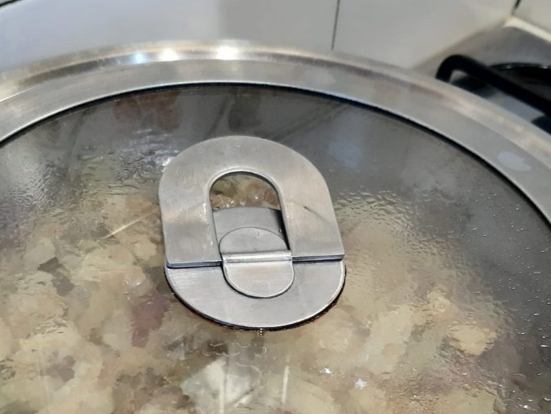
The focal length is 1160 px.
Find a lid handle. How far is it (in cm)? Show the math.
Pixel: (254, 244)
Opposite edges: (182, 152), (315, 314)
Apparent size = sqrt((315 - 182)**2 + (314 - 152)**2) = 210 px
Physical size ~ 7.0 cm
Depth = focal length * physical size / apparent size = 1160 * 7.0 / 210 = 38.7 cm
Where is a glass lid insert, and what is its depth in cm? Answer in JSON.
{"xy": [222, 395], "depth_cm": 35.2}
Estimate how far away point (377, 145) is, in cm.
43.6
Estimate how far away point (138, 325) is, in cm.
36.6
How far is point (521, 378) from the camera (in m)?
0.369
